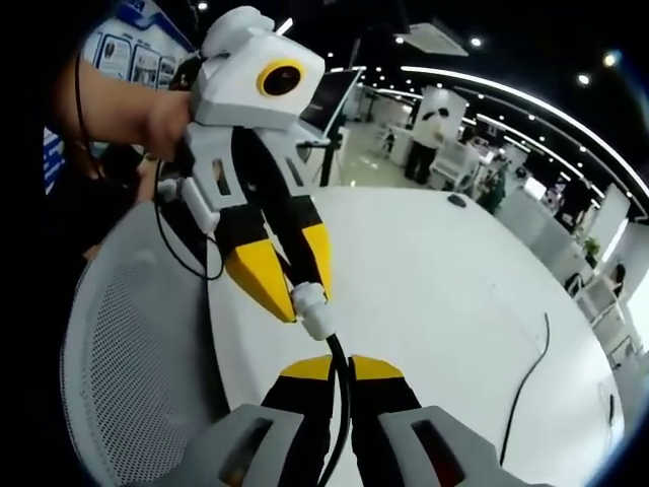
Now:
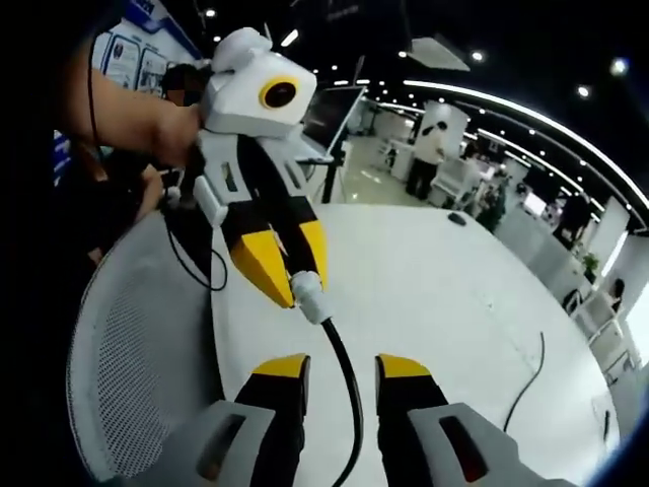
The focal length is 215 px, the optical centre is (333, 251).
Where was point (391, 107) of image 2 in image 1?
[389, 92]
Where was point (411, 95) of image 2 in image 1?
[408, 81]
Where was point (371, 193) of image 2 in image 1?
[369, 177]
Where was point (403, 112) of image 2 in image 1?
[400, 97]
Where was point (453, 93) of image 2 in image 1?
[452, 79]
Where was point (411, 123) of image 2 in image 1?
[409, 108]
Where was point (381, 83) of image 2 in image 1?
[378, 69]
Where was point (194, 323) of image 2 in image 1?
[190, 314]
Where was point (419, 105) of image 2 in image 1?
[417, 90]
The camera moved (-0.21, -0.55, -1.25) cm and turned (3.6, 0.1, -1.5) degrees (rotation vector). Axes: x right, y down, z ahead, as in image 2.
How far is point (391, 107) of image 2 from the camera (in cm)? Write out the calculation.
Same point in image 1: (389, 92)
Lens distortion: too large to triangulate
Estimated depth: about 474.7 cm
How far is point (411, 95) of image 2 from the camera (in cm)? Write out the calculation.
Same point in image 1: (408, 81)
Lens distortion: too large to triangulate
Estimated depth: about 435.6 cm
